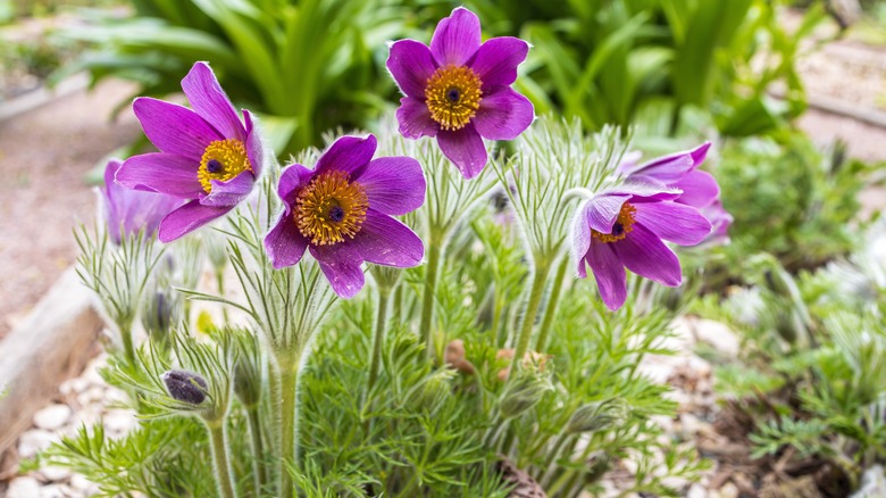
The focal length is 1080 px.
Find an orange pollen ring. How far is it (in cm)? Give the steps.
Location: (331, 208)
Opposite edges: (302, 234), (358, 183)
Apparent size = sqrt((358 - 302)^2 + (234 - 183)^2) = 76 px
Physical size ≈ 2.4 cm
Depth = focal length * physical size / apparent size = 1080 * 2.4 / 76 = 34.1 cm
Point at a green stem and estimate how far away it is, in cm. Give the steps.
Location: (431, 292)
Opposite edges: (427, 356), (434, 231)
Apparent size = sqrt((434 - 427)^2 + (356 - 231)^2) = 125 px
Physical size ≈ 5.0 cm
Depth = focal length * physical size / apparent size = 1080 * 5.0 / 125 = 43.2 cm
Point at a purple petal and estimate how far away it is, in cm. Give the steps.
Location: (174, 127)
Opposite edges: (132, 105), (208, 144)
Apparent size = sqrt((208 - 132)^2 + (144 - 105)^2) = 85 px
Physical size ≈ 2.9 cm
Depth = focal length * physical size / apparent size = 1080 * 2.9 / 85 = 36.8 cm
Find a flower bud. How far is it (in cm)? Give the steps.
Location: (595, 416)
Opposite edges: (566, 425), (625, 407)
Apparent size = sqrt((625 - 566)^2 + (425 - 407)^2) = 62 px
Physical size ≈ 2.5 cm
Depth = focal length * physical size / apparent size = 1080 * 2.5 / 62 = 43.5 cm
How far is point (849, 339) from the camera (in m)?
0.590
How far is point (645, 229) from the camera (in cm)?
38.7
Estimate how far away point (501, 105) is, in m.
0.384
